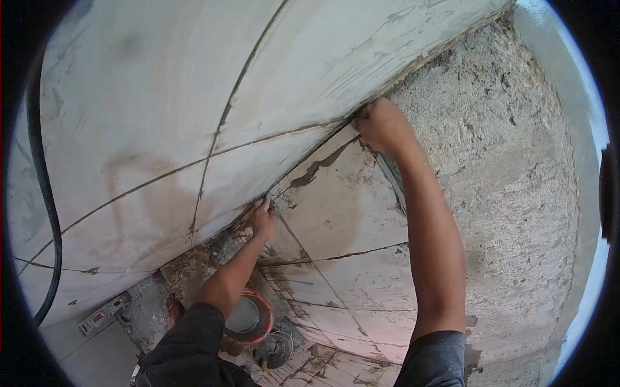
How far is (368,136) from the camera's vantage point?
291 millimetres

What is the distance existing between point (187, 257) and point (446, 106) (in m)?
1.179

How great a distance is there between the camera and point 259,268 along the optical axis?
109.2 cm

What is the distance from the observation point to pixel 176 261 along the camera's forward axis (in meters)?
0.817

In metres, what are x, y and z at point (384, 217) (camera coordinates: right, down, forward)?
(0.157, 0.050, 0.410)

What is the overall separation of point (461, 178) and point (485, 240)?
0.507 feet

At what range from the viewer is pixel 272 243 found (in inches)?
32.09

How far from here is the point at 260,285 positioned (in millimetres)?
1116

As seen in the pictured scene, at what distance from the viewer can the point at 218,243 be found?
0.998 metres

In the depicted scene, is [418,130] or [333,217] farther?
[333,217]

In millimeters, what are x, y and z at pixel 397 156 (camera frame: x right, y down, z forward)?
(116, -52, 251)

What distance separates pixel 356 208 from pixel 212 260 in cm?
88.3

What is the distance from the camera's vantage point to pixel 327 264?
0.634 meters

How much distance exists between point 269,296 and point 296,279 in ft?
1.310

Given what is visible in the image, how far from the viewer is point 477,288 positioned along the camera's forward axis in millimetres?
322

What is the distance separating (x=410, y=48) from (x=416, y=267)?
293 mm

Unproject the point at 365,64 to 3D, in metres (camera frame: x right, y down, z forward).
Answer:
(0.053, -0.130, 0.162)

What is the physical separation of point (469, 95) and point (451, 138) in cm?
8.5

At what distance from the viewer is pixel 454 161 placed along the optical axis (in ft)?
0.926
